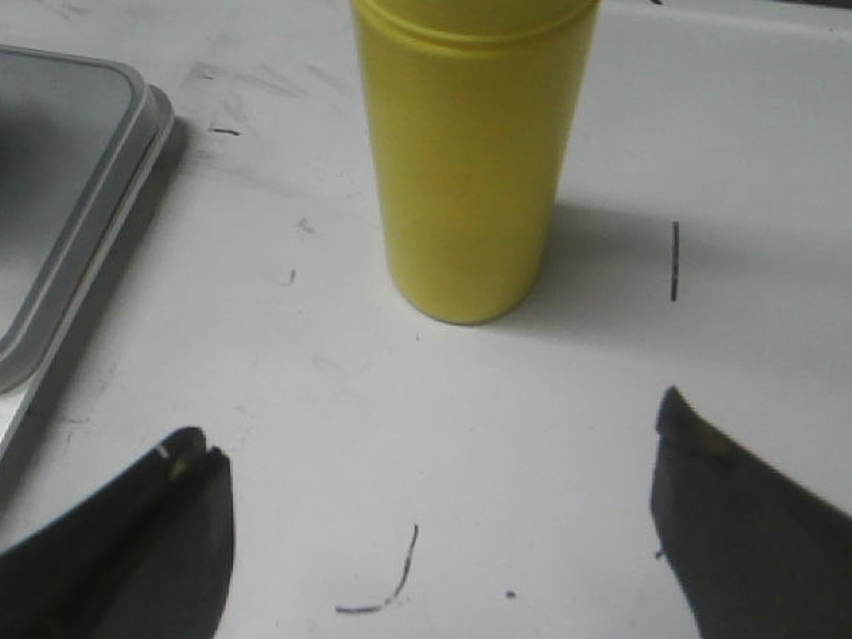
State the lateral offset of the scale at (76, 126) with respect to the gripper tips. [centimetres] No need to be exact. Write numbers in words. left: fourteen centimetres
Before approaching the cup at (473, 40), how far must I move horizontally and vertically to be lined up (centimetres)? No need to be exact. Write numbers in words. right: one centimetre; up: seven centimetres
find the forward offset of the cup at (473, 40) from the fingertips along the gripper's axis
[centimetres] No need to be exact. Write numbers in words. seven centimetres
